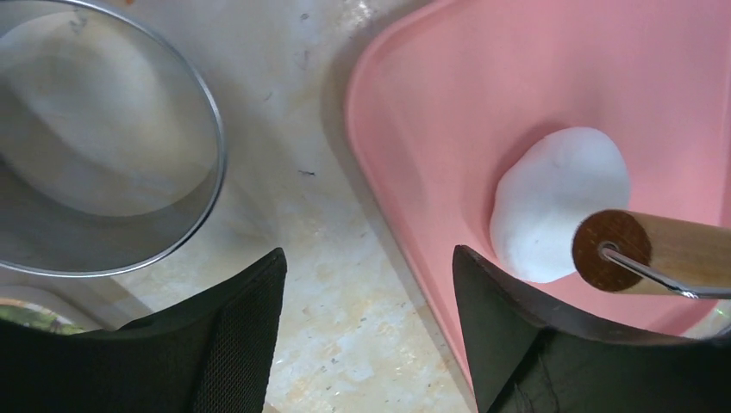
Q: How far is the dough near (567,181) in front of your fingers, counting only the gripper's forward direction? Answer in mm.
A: About 35 millimeters.
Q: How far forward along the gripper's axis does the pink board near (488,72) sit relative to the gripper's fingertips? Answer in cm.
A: I'd say 6.3 centimeters.
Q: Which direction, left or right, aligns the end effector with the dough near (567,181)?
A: Right, no doubt.
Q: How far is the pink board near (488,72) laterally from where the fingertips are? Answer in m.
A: 0.049 meters right.
